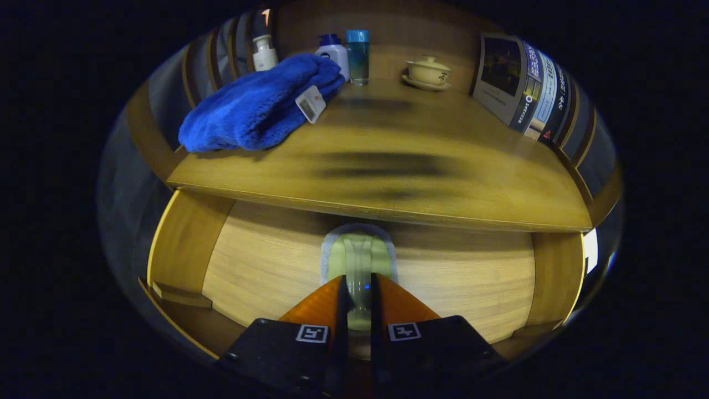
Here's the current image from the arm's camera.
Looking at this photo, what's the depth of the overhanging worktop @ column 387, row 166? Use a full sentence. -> The overhanging worktop @ column 387, row 166 sits 4.9 in from the camera.
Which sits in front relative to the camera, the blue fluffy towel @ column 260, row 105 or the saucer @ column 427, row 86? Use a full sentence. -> Depth-wise, of the blue fluffy towel @ column 260, row 105 and the saucer @ column 427, row 86, the nearer is the blue fluffy towel.
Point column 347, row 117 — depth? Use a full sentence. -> From the lens, point column 347, row 117 is about 6.7 in away.
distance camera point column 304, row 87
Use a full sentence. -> The distance between the camera and point column 304, row 87 comes out to 5.3 in.
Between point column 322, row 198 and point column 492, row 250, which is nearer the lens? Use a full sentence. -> Checking point column 492, row 250 against point column 322, row 198, the one with less depth is point column 322, row 198.
